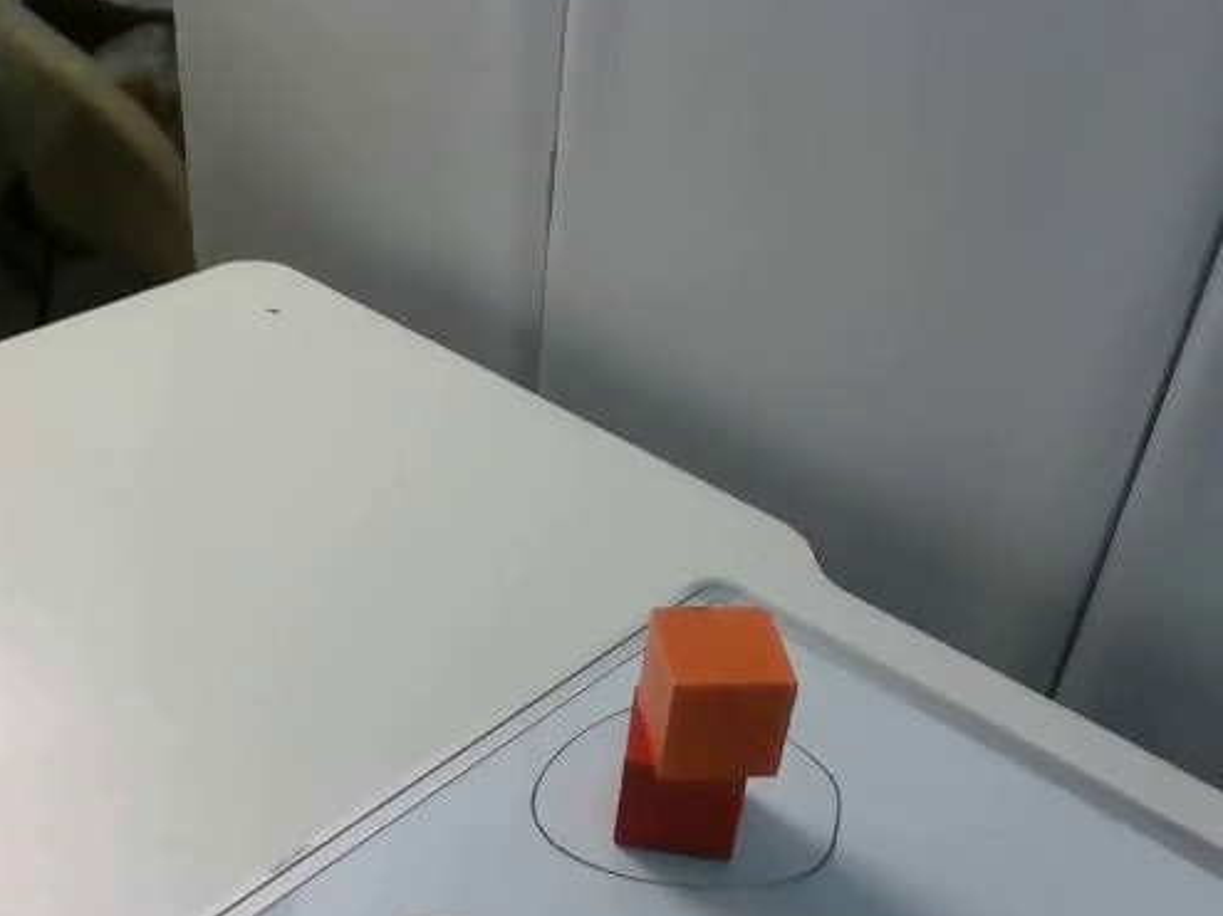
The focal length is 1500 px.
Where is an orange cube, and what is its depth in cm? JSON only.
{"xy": [719, 687], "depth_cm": 56.9}
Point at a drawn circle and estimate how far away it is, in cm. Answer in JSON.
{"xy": [790, 820], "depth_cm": 65.7}
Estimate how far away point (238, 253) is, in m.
1.239
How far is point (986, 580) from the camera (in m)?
0.820
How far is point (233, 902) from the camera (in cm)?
61.5
